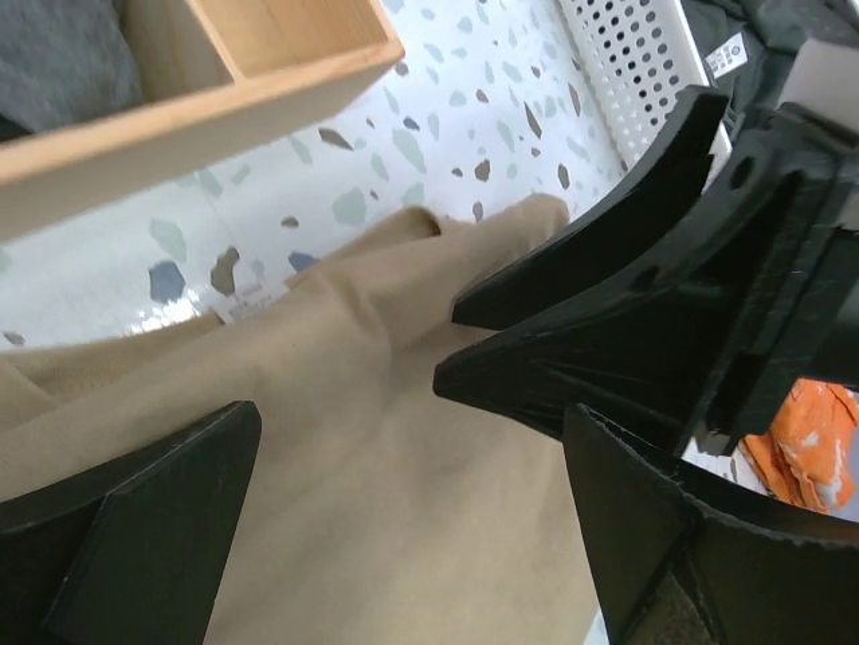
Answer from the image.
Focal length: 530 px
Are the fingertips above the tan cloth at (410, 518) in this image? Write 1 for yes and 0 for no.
1
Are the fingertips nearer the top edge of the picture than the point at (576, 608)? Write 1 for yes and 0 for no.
1
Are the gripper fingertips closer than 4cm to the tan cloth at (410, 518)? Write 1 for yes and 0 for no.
0
